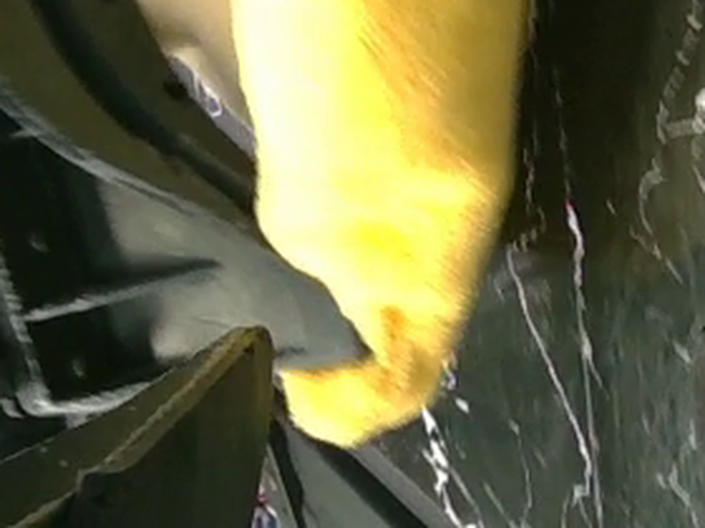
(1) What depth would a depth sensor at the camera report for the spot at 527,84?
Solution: 19.4 centimetres
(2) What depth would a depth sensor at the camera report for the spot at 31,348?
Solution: 22.6 centimetres
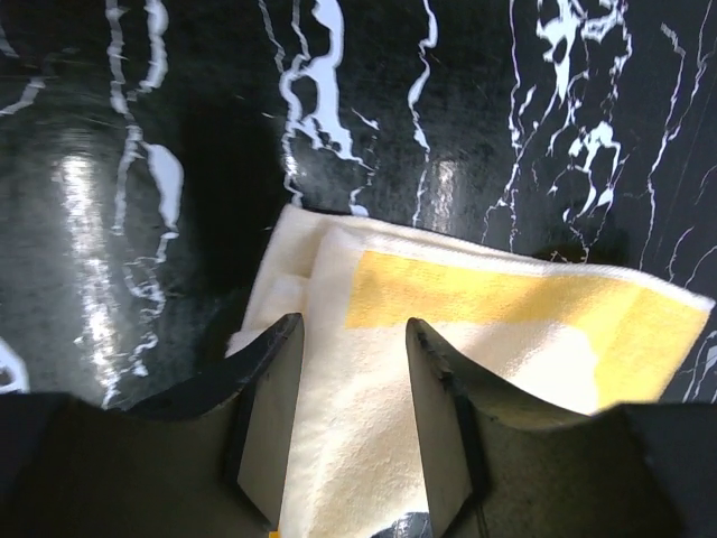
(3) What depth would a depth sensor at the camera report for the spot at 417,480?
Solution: 19.0 centimetres
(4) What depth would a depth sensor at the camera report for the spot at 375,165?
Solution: 16.5 centimetres
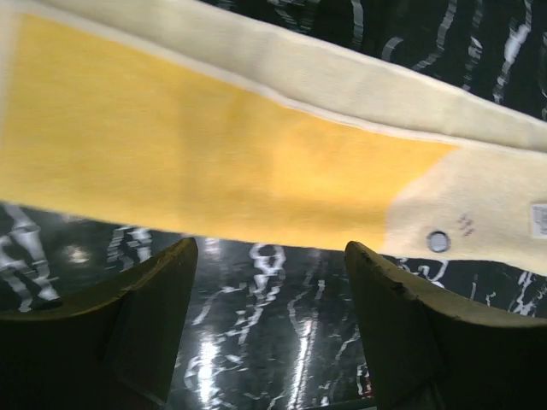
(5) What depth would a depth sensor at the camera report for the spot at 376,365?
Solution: 10.8 centimetres
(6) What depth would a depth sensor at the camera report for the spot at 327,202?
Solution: 25.0 centimetres
